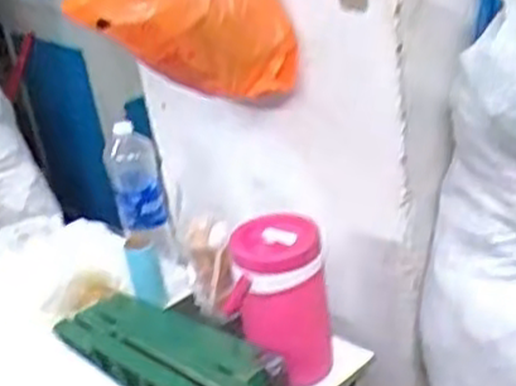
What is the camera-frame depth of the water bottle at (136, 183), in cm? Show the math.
Opposite edges: (120, 120), (148, 230)
Real span across the line of sight ≈ 21.6 cm
Span in pixels = √((148 − 120)² + (230 − 120)²) = 114 px
Focal length ≈ 820 px
Distance from the camera = focal length × real span / span in pixels = 820 × 21.6 / 114 = 155.4 cm
